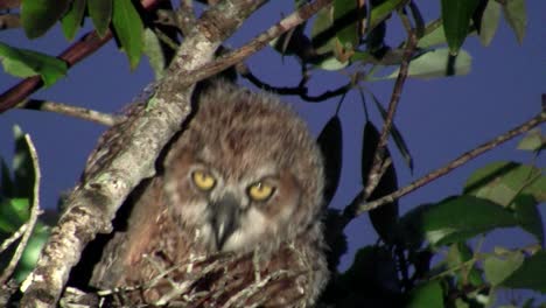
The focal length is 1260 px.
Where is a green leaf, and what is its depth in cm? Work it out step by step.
Position in the image: (383, 188)
Edge pixels: (368, 121), (390, 243)
Size in pixels = √((390 - 368)² + (243 - 121)²) = 124 px
Real size ≈ 7.8 cm
Depth = focal length × real size / size in pixels = 1260 × 7.8 / 124 = 79.3 cm
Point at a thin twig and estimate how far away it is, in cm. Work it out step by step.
Position in the image: (383, 137)
Edge pixels: (345, 223), (413, 34)
Size in pixels = √((413 - 345)² + (223 - 34)²) = 201 px
Real size ≈ 11.5 cm
Depth = focal length × real size / size in pixels = 1260 × 11.5 / 201 = 72.1 cm
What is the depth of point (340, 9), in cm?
67.3
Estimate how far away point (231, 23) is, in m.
0.628
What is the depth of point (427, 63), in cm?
80.8
